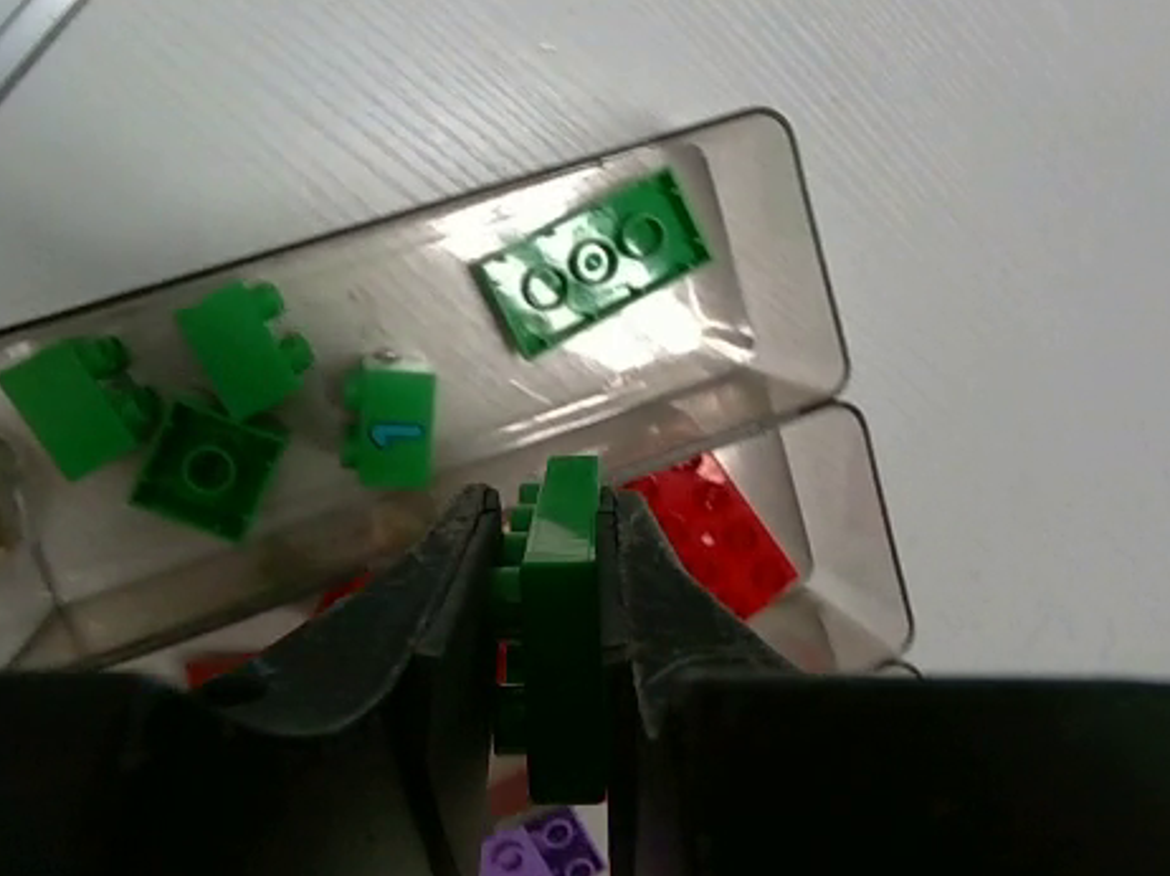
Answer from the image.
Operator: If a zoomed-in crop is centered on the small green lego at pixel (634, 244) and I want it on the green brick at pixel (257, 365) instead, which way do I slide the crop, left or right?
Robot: Left.
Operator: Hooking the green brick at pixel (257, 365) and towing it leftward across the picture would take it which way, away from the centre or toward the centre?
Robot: Away from the centre.
